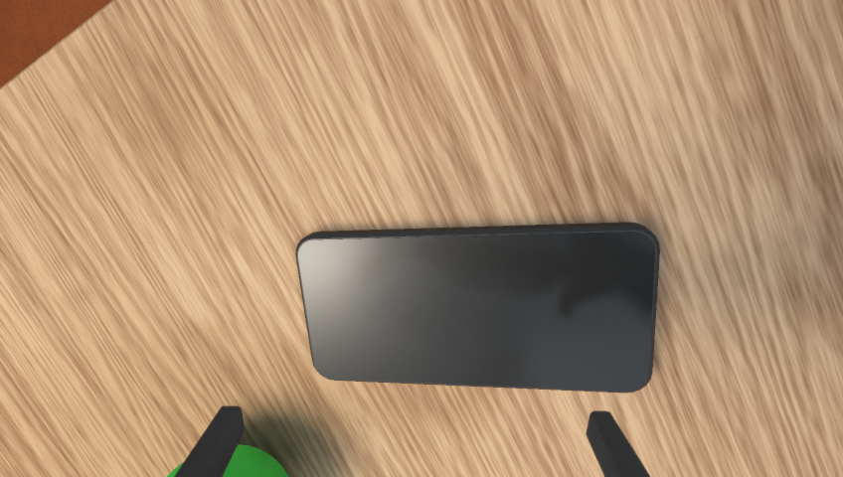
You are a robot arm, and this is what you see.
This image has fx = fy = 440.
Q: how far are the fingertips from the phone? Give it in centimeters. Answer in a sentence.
From the end effector fingertips to the phone it is 5.9 cm.
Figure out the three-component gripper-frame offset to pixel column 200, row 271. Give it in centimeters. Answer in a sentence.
In gripper coordinates, the offset from the fingertips to pixel column 200, row 271 is 10.3 cm left, 0.8 cm up and 8.5 cm forward.
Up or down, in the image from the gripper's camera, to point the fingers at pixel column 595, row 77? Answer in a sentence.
In my own camera frame, to point at pixel column 595, row 77 I have to go up.
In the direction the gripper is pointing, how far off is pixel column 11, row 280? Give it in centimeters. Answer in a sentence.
For the fingertips to be even with pixel column 11, row 280, the arm must advance 10.5 cm.
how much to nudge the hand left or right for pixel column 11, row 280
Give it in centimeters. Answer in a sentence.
The left/right displacement of pixel column 11, row 280 relative to the tool tip is 21.5 cm left.
